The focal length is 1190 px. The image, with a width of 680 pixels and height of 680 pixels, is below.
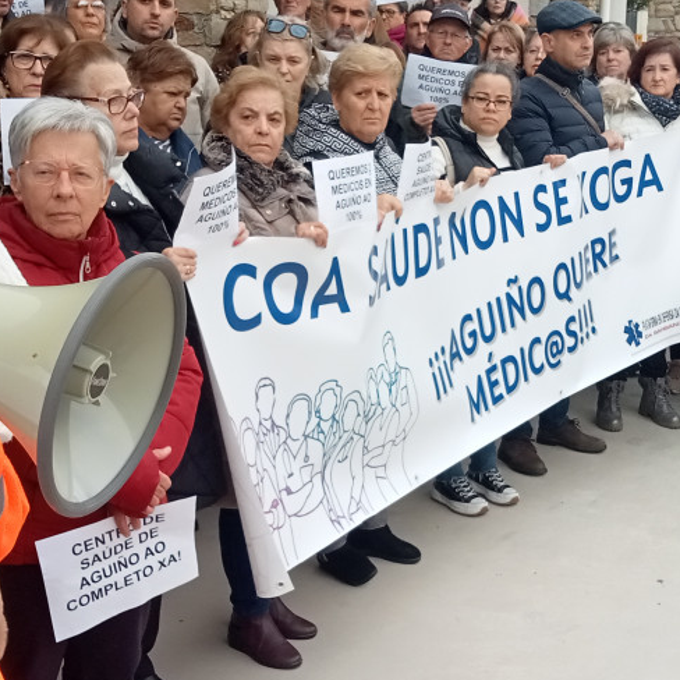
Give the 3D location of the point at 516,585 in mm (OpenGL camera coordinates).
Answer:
(581, -816, -3985)

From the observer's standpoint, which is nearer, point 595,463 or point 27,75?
point 27,75

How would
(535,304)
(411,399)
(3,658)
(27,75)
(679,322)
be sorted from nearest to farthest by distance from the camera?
(3,658) → (27,75) → (411,399) → (535,304) → (679,322)

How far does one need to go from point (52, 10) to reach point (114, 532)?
10.7 ft

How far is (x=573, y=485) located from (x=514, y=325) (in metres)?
0.78

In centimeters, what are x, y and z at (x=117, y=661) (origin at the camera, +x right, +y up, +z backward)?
(-49, -70, -256)

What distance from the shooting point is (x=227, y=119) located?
3.52 m

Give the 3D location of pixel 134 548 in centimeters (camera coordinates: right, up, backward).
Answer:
(-45, -46, -256)

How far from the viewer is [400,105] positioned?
525 cm

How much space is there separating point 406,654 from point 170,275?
2.47 meters

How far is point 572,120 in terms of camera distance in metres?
5.16

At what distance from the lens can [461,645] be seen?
3.57 metres

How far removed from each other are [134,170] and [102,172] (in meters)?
0.84

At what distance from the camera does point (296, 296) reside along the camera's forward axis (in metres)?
3.51

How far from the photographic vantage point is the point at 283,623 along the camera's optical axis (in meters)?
3.57

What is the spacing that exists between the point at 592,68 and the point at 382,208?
312cm

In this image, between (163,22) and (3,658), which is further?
(163,22)

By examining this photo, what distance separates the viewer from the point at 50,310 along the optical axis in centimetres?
112

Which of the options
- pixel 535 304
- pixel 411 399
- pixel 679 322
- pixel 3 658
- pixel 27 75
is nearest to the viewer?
pixel 3 658

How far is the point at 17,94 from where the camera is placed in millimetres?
3473

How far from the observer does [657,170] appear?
5483 mm

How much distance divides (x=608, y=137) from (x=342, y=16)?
149cm

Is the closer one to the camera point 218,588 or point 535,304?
point 218,588
